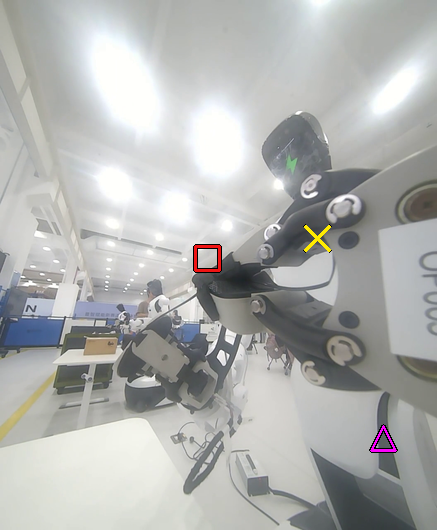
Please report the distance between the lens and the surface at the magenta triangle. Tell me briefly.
About 0.35 m from the camera.
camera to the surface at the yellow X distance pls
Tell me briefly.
0.08 m.
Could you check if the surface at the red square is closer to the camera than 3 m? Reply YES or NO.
NO
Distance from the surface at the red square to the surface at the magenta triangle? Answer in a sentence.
That's roughly 6.57 m.
